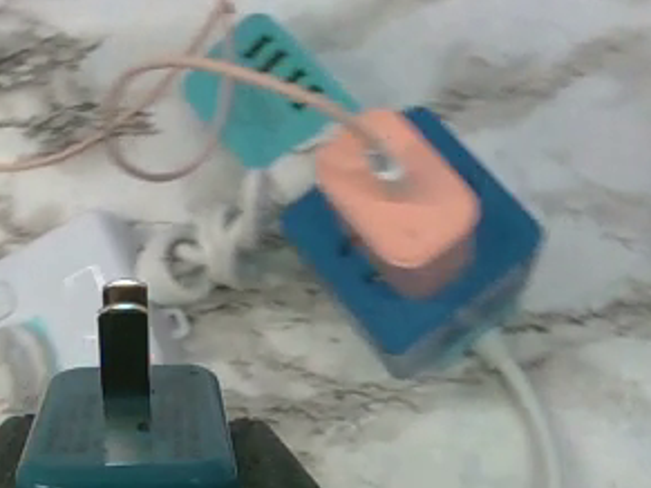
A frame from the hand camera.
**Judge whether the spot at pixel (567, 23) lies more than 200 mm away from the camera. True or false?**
True.

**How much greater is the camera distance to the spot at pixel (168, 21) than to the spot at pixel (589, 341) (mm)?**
68

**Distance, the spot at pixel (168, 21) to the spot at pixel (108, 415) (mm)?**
328

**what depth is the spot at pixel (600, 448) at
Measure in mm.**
336

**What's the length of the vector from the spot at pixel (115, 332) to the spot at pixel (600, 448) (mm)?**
260

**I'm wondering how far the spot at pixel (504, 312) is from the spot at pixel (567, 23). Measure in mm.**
122

